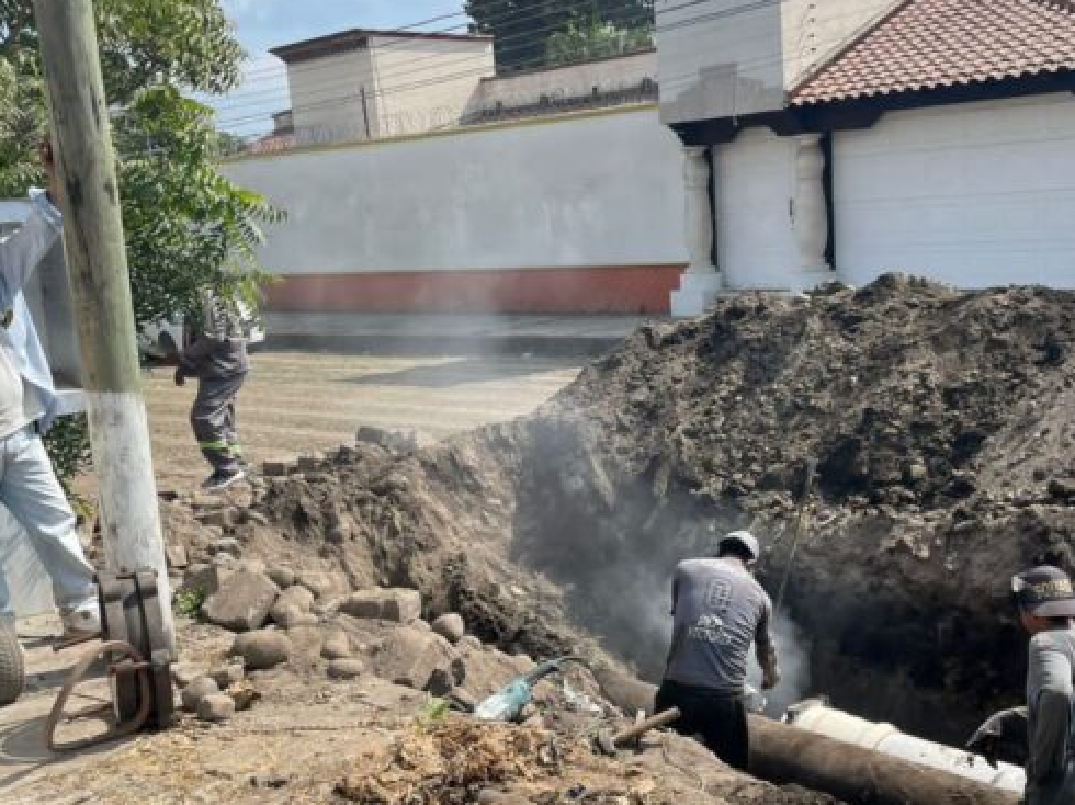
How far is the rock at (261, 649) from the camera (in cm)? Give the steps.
Edge pixels: (230, 650), (292, 650)
Actual span ≈ 29.2 cm
Span in the image = 292 - 230 = 62 px
Focal length ≈ 1260 px
Distance = focal length * actual span / span in the image = 1260 * 29.2 / 62 = 593.4 cm
